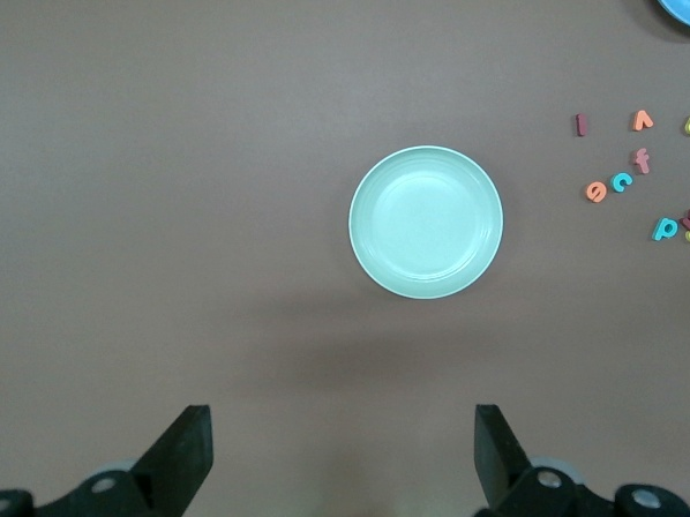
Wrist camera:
jaw tips to the green plate forward along the gripper's axis: 43.2 centimeters
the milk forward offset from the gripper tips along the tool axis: not in the image
